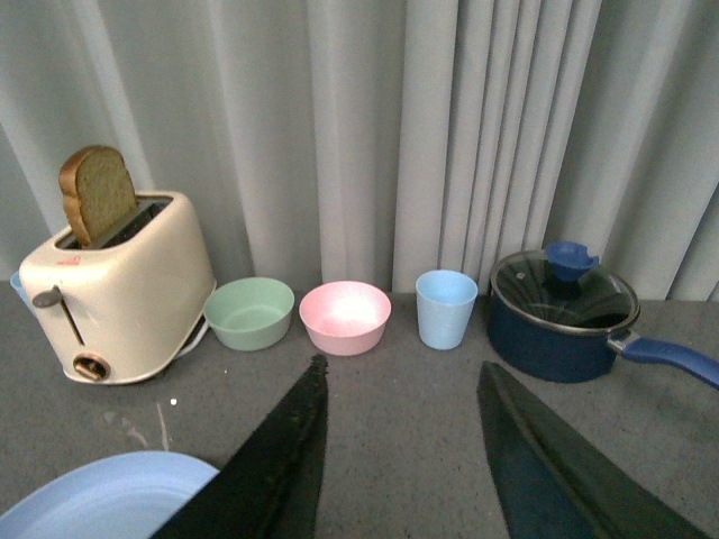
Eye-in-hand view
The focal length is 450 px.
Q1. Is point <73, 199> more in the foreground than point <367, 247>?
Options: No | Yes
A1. Yes

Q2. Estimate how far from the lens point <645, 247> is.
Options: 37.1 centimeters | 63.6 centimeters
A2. 63.6 centimeters

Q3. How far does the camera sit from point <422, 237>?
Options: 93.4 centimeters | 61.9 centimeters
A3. 61.9 centimeters

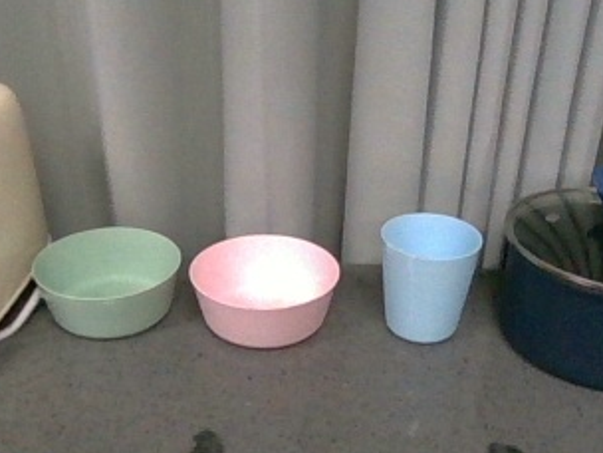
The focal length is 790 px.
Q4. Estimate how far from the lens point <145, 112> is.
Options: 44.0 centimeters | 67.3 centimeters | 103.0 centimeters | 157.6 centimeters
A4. 67.3 centimeters

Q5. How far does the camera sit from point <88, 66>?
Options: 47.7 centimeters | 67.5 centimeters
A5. 67.5 centimeters

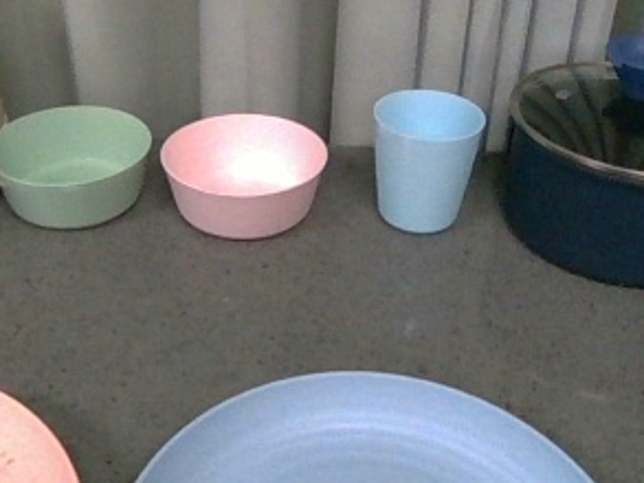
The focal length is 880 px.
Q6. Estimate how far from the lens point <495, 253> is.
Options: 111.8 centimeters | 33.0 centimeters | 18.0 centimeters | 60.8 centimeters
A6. 60.8 centimeters

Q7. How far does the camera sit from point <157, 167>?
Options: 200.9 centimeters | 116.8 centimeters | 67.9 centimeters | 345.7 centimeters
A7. 67.9 centimeters

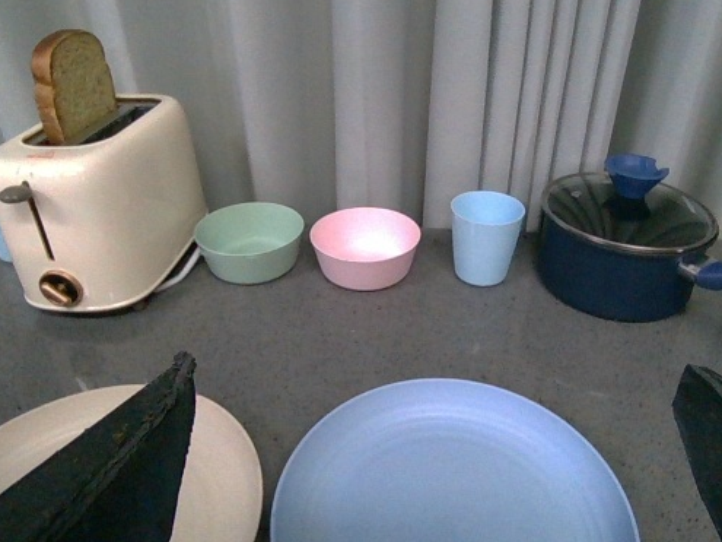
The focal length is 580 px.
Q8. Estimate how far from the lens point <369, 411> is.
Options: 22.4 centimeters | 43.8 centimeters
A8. 43.8 centimeters

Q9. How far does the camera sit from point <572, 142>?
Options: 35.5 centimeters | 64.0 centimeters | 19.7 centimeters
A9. 64.0 centimeters

